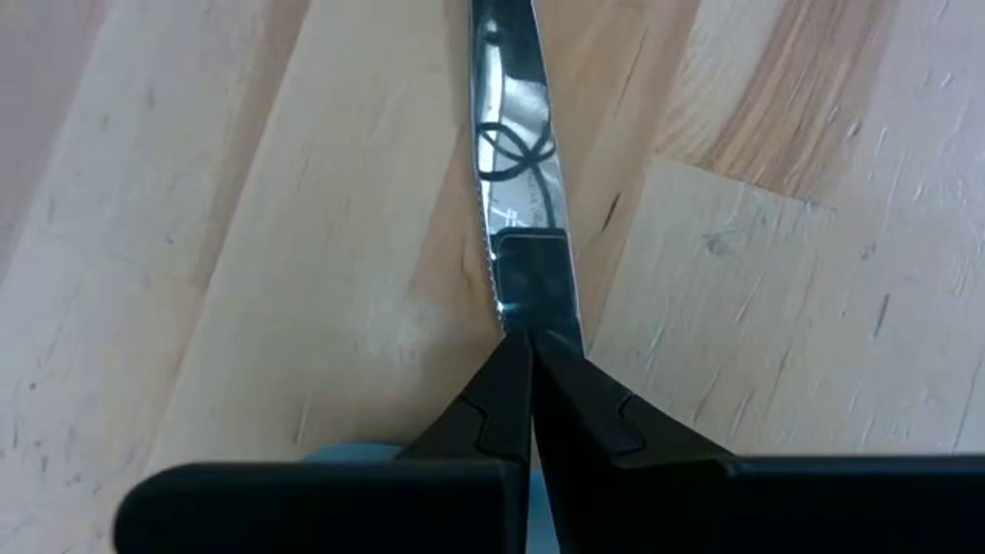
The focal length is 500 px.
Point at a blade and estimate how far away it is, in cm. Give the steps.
Position in the image: (514, 145)
Edge pixels: (478, 182), (559, 170)
Apparent size = sqrt((559 - 478)^2 + (182 - 170)^2) = 82 px
Physical size ≈ 1.8 cm
Distance from the camera = focal length * physical size / apparent size = 500 * 1.8 / 82 = 11.0 cm
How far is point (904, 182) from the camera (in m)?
0.110
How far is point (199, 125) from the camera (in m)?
0.115
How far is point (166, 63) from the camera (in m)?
0.116
